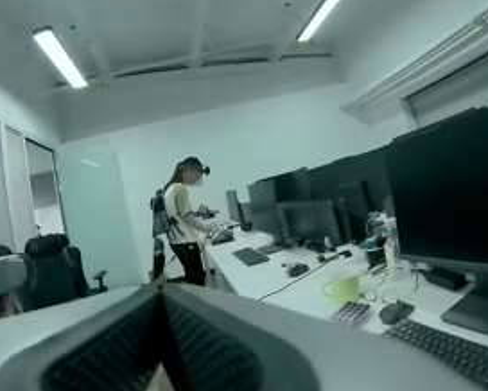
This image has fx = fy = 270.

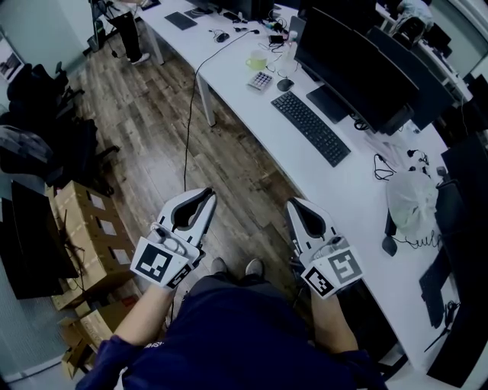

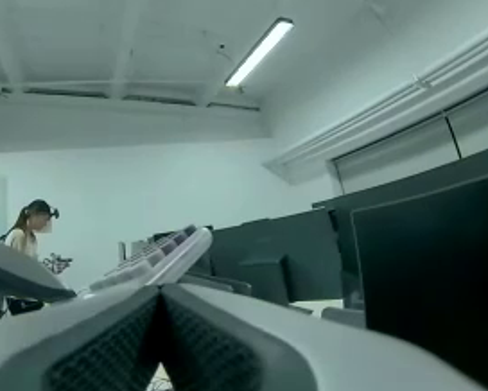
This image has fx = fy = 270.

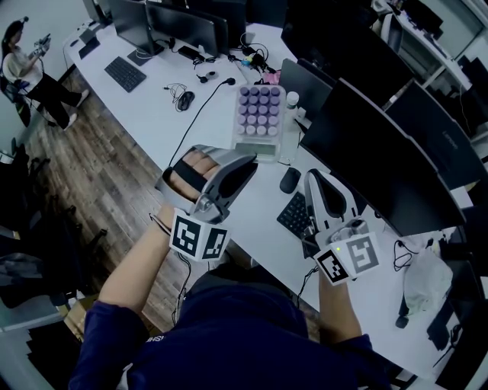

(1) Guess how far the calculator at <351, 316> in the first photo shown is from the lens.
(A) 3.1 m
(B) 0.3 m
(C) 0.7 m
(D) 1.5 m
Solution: (C)
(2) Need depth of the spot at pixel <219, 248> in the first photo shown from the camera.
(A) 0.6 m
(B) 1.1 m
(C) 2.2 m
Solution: (C)
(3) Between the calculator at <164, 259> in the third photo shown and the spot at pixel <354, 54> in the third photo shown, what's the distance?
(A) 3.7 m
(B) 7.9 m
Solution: (A)
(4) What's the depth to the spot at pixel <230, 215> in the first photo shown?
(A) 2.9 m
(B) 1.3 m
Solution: (A)
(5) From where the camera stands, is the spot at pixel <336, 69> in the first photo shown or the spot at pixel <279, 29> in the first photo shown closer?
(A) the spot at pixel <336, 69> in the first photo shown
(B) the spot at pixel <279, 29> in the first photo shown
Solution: (B)
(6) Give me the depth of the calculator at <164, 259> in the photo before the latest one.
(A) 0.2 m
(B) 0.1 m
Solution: (A)
